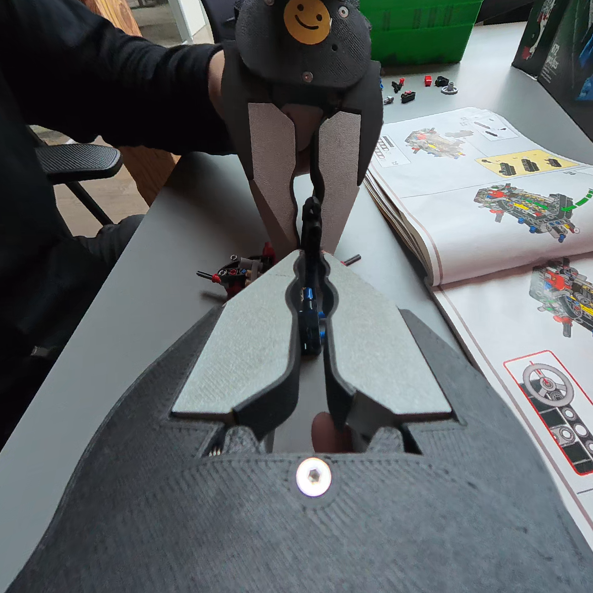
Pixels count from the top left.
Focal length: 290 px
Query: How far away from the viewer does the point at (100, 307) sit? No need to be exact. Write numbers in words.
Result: twenty-five centimetres
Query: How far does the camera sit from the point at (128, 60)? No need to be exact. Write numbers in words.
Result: twenty-eight centimetres
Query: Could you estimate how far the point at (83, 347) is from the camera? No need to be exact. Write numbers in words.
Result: twenty-three centimetres
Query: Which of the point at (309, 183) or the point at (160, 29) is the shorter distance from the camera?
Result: the point at (309, 183)
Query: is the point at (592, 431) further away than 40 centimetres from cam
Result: no
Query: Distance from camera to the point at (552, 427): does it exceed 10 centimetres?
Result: yes
